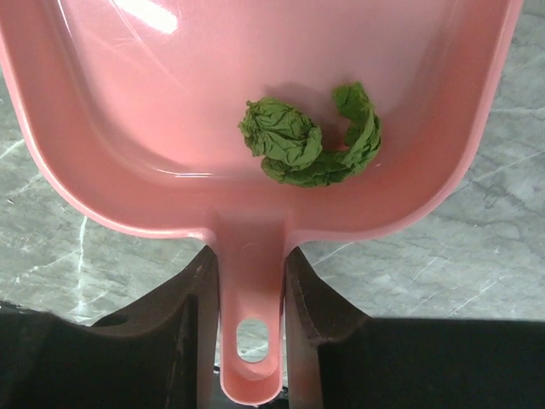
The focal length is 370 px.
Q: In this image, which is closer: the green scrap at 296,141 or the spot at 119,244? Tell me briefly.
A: Should be the green scrap at 296,141.
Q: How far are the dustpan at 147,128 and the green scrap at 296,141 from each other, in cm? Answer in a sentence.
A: It comes to 5.7 cm.
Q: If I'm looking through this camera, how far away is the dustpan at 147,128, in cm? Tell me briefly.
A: Looks like 13.7 cm.
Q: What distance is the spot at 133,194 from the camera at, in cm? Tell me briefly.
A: Somewhere near 13.4 cm.
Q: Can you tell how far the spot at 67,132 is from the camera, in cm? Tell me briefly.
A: Roughly 12.3 cm from the viewpoint.
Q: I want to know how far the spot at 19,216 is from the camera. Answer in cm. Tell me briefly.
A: 16.8 cm, roughly.
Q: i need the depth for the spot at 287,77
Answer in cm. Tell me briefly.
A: 12.7 cm or so.
